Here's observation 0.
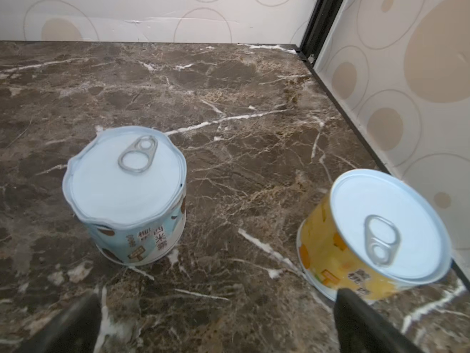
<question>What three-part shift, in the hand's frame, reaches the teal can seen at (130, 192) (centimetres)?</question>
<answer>5.2 cm left; 0.6 cm up; 6.7 cm forward</answer>
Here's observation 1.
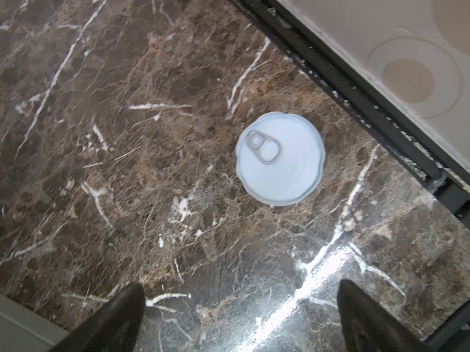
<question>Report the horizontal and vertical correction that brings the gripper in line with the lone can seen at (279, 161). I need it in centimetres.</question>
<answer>3.5 cm right; 2.2 cm up</answer>
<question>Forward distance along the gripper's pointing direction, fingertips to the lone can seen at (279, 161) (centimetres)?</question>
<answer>9.5 cm</answer>
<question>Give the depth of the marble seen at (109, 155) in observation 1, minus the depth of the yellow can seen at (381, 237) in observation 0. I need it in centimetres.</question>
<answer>11.1 cm</answer>
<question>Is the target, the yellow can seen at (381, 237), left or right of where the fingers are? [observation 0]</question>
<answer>right</answer>
